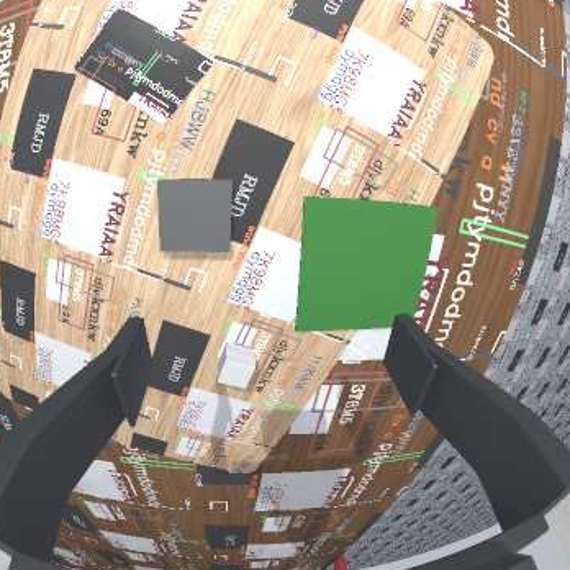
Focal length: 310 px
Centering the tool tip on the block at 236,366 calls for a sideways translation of 0.018 m left.
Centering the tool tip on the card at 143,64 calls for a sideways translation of 0.076 m left.
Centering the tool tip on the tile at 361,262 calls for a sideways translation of 0.079 m right.
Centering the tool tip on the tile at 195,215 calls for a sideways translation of 0.043 m left.
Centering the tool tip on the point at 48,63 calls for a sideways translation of 0.151 m left.
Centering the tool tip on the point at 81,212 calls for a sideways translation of 0.132 m left.
